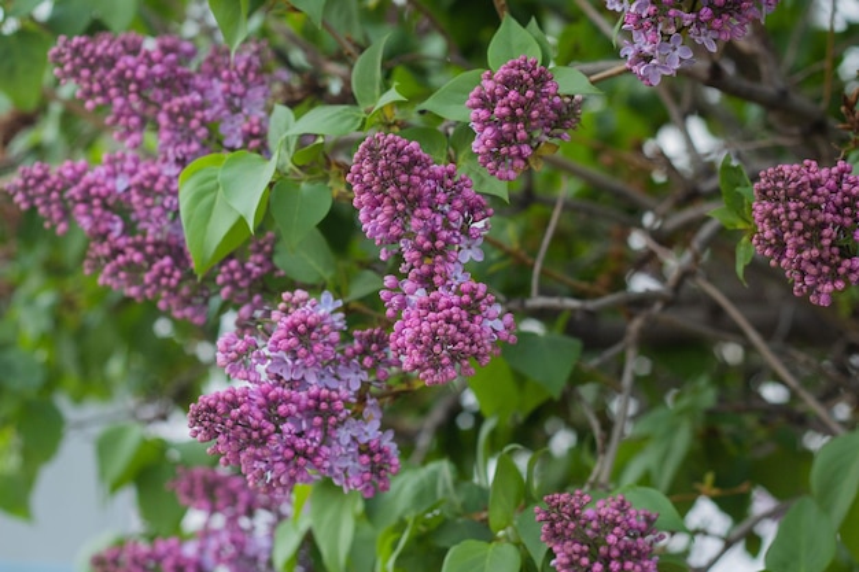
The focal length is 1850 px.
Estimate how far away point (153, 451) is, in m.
1.35
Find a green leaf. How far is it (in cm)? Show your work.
Location: (207, 214)
Endpoints: (201, 157), (214, 264)
Span in the image = √((214 − 201)² + (264 − 157)²) = 108 px
Real span ≈ 5.5 cm
Depth = focal length × real span ÷ span in the image = 1850 × 5.5 ÷ 108 = 94.2 cm
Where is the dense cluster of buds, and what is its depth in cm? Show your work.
Location: (428, 257)
Endpoints: (390, 136), (464, 375)
Span in the image = √((464 − 390)² + (375 − 136)²) = 250 px
Real span ≈ 11.3 cm
Depth = focal length × real span ÷ span in the image = 1850 × 11.3 ÷ 250 = 83.6 cm
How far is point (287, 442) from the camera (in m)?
0.87
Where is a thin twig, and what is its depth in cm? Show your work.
Location: (769, 354)
Endpoints: (699, 277), (840, 434)
Span in the image = √((840 − 699)² + (434 − 277)²) = 211 px
Real span ≈ 13.2 cm
Depth = focal length × real span ÷ span in the image = 1850 × 13.2 ÷ 211 = 115.7 cm
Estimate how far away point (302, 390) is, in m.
0.89
